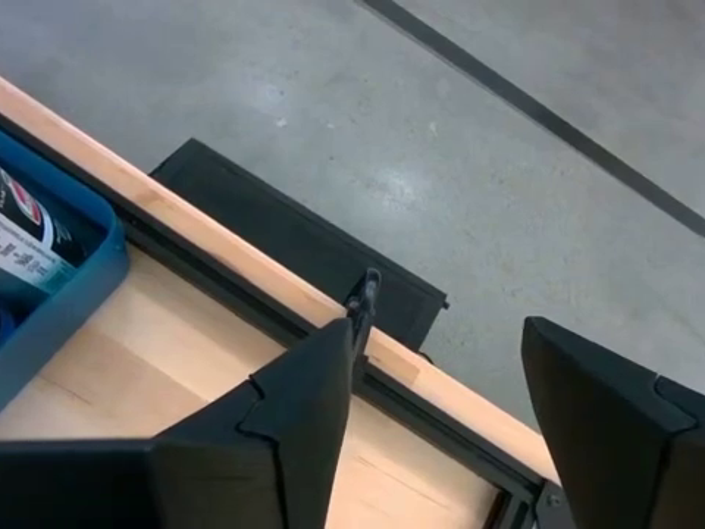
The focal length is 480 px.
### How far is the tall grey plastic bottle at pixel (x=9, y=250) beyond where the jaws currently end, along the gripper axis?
Around 0.092 metres forward.

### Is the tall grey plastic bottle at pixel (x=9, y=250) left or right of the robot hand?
Left, that's it.

